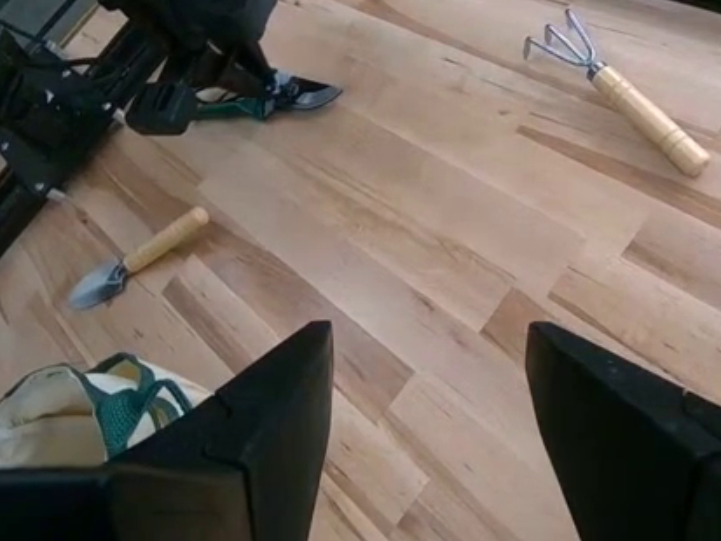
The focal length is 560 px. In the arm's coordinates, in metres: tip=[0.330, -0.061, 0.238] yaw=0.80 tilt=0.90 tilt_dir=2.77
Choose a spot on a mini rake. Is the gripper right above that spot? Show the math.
Mini rake: pixel (617, 84)
Where the gripper would land: (605, 453)
Offset right in the image ≈ 0.046 m
Offset up in the image ≈ 0.226 m
Image right, in the arm's axes = (cos(yaw), sin(yaw)) = (cos(0.80), sin(0.80)) = (0.697, 0.717)
Image up, in the arm's axes = (-sin(yaw), cos(yaw)) = (-0.717, 0.697)
Move = offset right * image right + offset up * image up = 0.046 * (0.697, 0.717) + 0.226 * (-0.717, 0.697) = (-0.130, 0.191) m
Goal = tip + move = (0.330, -0.061) + (-0.130, 0.191) = (0.200, 0.130) m
Length of the move = sqrt((-0.130)^2 + 0.191^2) = 0.231 m
Lined up (within 0.02 m)? 0.231 >= 0.02, so no
